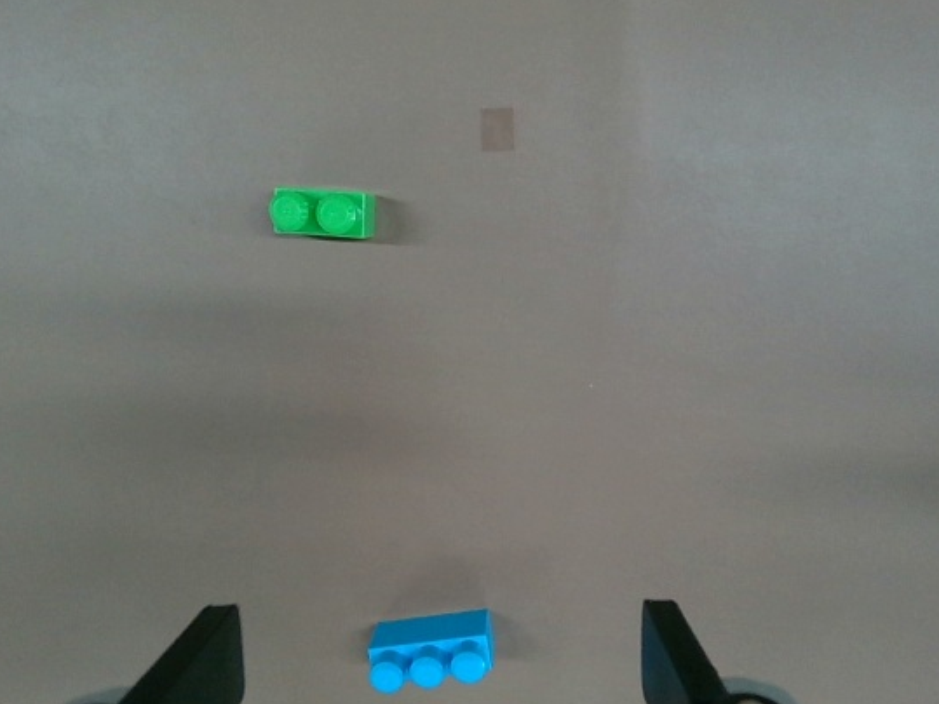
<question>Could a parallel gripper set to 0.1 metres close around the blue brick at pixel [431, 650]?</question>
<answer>yes</answer>
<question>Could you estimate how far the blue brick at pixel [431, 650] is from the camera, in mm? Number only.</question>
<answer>519</answer>
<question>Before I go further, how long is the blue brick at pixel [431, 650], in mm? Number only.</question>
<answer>98</answer>
